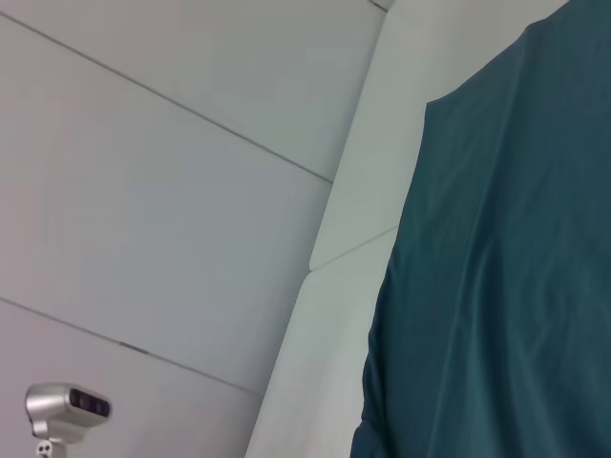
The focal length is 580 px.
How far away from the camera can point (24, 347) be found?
84.0 centimetres

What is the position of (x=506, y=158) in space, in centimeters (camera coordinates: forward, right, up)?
(52.3, 17.5, 6.5)

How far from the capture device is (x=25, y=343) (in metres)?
0.842

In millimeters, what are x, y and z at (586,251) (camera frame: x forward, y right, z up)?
(392, 185, -13)

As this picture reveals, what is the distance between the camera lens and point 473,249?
1.637 ft

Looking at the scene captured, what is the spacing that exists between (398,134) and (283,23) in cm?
39.7

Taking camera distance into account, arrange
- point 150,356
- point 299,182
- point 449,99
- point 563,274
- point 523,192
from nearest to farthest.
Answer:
point 563,274 → point 523,192 → point 449,99 → point 150,356 → point 299,182

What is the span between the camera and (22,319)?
2.774ft

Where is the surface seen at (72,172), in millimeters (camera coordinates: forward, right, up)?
(901, -369, 92)

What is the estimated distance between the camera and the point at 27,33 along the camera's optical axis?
0.909 meters

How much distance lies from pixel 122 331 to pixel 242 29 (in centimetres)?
56.6

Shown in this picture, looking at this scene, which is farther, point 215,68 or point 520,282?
point 215,68

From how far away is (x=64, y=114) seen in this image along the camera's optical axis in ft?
2.985

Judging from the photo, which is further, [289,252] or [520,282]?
[289,252]

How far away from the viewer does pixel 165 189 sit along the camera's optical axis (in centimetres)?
94.8

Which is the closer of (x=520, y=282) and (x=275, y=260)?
(x=520, y=282)

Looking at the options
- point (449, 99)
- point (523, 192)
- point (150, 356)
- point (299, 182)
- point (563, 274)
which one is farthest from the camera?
point (299, 182)

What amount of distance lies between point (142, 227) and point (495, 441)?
681 millimetres

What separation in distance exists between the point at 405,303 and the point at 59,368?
0.548m

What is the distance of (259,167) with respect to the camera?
1012mm

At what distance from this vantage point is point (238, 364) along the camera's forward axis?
3.098 feet

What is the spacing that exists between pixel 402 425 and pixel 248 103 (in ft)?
2.260

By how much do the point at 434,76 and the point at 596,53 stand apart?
329mm
